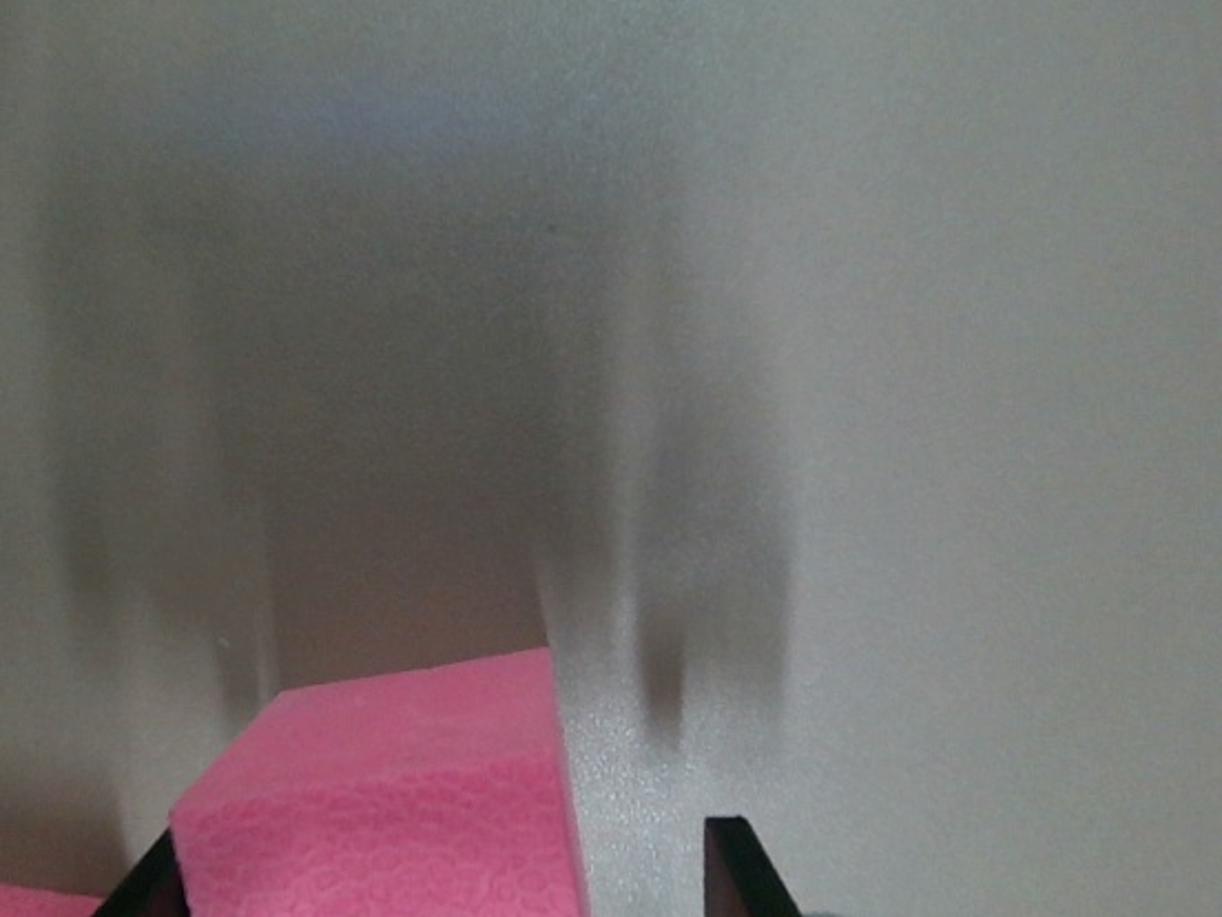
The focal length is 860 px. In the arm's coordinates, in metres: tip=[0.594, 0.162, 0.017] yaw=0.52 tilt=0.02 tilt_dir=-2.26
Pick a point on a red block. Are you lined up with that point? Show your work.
Red block: at (395, 869)
Spot straight below the gripper: (462, 831)
Error right in the picture ≈ -0.006 m
Error up in the picture ≈ 0.013 m, after correcting for the viewing angle (in raw pixels, the point is below the landing spot)
Picture right, in the arm's axes = (cos(yaw), sin(yaw)) = (cos(0.52), sin(0.52)) = (0.868, 0.497)
Picture up, in the arm's axes = (-sin(yaw), cos(yaw)) = (-0.497, 0.868)
Move = error right × picture right + error up × picture up = -0.006 × (0.868, 0.497) + 0.013 × (-0.497, 0.868) = (-0.012, 0.008) m
New position = tip + move = (0.594, 0.162) + (-0.012, 0.008) = (0.582, 0.170) m
Distance to move = √((-0.012)² + 0.008²) = 0.014 m
Lined up (within 0.02 m)? 0.014 < 0.02, so yes
